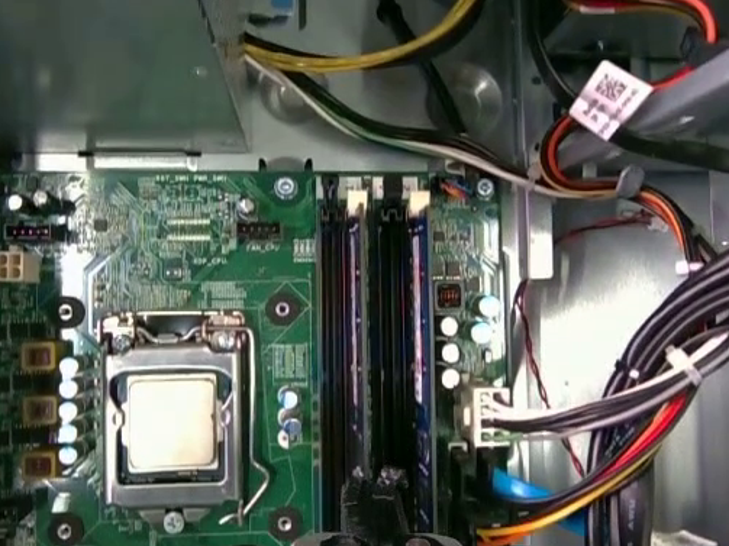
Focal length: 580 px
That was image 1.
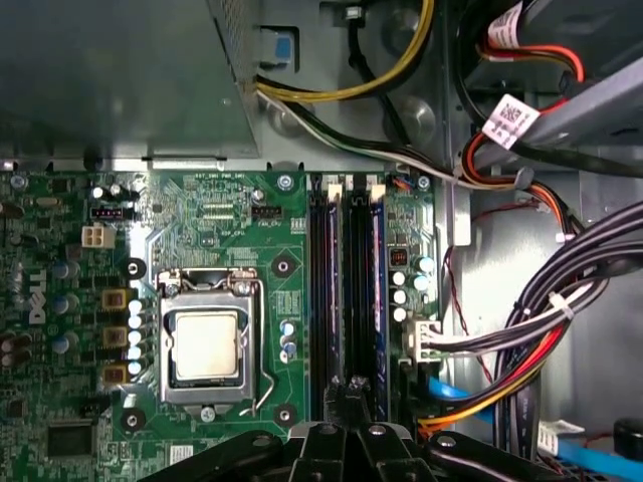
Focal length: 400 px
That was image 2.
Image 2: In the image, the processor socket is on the left.
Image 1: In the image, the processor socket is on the left.
